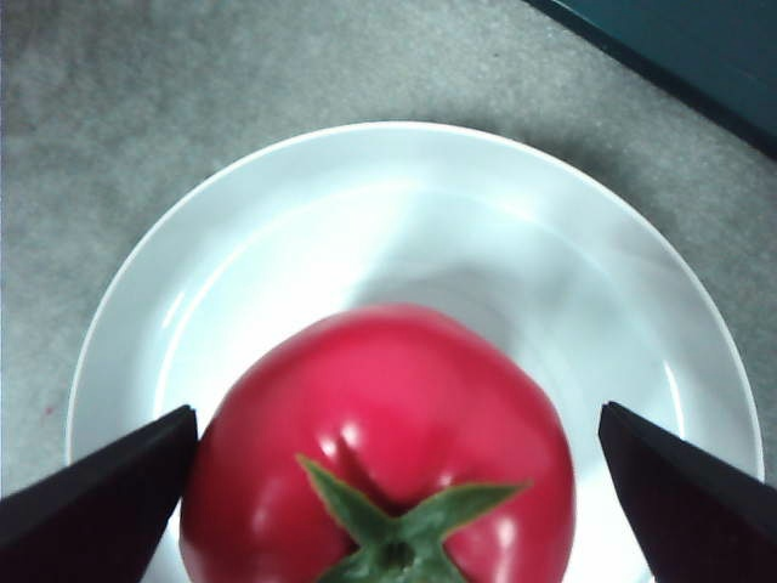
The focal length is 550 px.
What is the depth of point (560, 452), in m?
0.100
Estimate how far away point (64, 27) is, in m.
0.177
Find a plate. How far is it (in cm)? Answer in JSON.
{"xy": [459, 221], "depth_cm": 15.3}
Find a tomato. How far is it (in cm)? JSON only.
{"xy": [406, 407], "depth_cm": 9.1}
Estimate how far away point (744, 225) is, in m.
0.148
